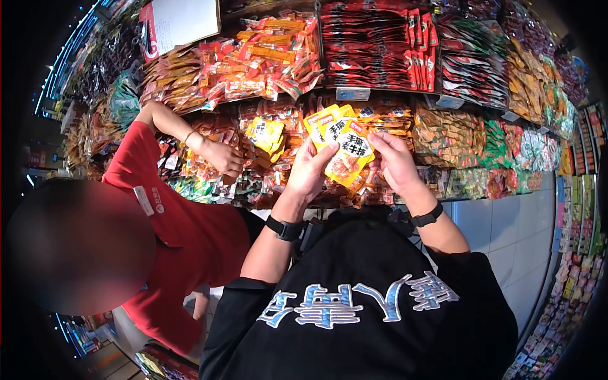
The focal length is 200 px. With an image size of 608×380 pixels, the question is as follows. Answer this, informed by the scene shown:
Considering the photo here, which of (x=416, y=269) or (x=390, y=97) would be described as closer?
(x=416, y=269)

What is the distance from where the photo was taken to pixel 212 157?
0.45 metres

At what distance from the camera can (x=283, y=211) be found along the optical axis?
0.35 metres

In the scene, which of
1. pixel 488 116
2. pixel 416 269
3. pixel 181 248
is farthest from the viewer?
pixel 488 116

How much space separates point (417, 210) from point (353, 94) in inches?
11.83

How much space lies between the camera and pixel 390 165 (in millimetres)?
325

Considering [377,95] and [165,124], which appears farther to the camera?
[377,95]

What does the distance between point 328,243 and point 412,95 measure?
543mm

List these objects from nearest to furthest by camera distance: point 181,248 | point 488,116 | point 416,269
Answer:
point 416,269 < point 181,248 < point 488,116

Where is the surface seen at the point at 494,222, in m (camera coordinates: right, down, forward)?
(1.919, 0.368, 1.424)

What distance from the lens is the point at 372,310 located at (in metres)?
0.20

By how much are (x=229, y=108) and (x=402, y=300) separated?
2.237 feet

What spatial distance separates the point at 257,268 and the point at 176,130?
0.40 m

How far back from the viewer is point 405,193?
1.106 feet

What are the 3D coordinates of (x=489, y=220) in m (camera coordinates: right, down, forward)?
(2.030, 0.373, 1.592)

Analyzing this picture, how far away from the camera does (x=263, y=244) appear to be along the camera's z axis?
348 millimetres

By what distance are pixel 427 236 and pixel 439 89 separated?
1.204 ft

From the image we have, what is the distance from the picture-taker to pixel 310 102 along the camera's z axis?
0.55 meters

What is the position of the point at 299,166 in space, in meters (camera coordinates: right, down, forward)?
(-0.029, -0.039, 0.336)

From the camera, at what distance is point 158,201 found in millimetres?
357

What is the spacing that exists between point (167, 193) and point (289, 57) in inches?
18.27

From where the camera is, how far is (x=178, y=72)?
35.5cm

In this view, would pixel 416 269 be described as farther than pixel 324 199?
No
